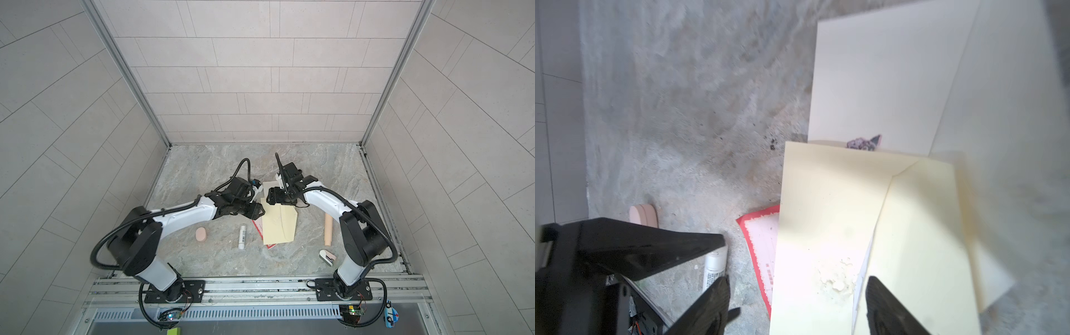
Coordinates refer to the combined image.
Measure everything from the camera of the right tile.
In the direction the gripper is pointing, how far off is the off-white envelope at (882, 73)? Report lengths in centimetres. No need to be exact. 10
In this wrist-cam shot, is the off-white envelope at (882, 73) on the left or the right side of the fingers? right
